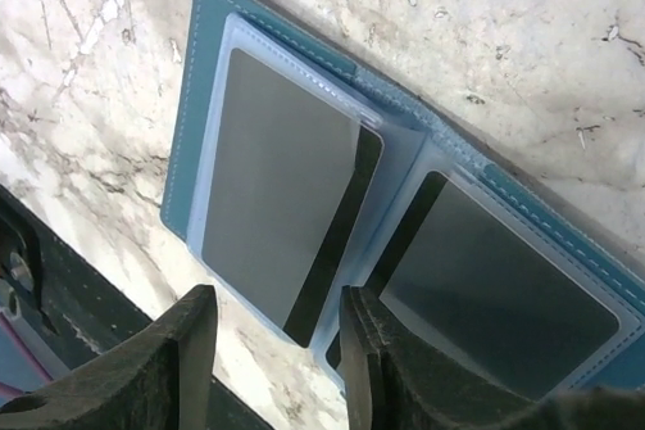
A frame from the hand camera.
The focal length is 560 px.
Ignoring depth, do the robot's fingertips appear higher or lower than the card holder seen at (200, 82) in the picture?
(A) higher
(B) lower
B
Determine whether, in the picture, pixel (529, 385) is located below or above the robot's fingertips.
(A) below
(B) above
A
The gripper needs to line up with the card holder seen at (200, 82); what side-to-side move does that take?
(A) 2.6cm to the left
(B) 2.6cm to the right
A
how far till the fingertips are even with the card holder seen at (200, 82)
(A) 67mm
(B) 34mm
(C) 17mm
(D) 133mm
A
